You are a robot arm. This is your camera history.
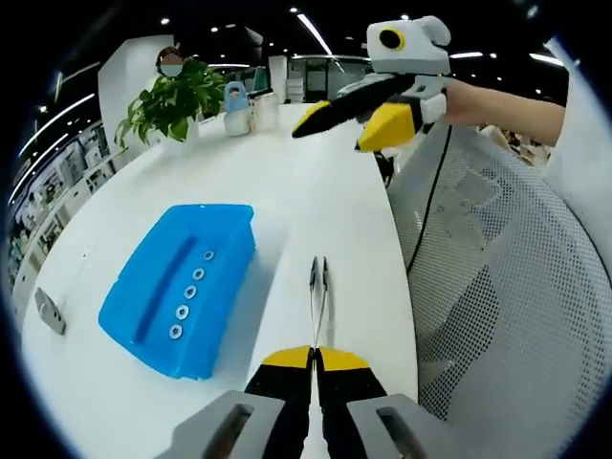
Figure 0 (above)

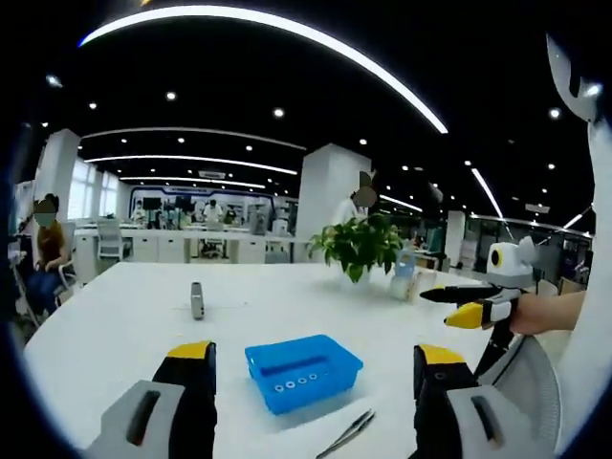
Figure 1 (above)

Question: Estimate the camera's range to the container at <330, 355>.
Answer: About 14.1 in from the camera.

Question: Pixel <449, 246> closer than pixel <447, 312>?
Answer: no

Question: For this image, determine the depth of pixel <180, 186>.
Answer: Roughly 171.7 in.

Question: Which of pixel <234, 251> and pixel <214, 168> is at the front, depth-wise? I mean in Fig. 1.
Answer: Closer: pixel <234, 251>

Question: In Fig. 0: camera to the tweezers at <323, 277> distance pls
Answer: Its depth is about 7.7 in.

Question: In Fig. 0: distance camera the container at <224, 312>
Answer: About 6.0 in from the camera.

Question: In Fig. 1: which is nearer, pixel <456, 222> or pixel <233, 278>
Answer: pixel <233, 278>

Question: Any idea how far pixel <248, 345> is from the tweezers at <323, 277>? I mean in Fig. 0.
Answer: ~3.8 in

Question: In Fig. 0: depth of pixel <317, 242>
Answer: Approximately 9.0 in.

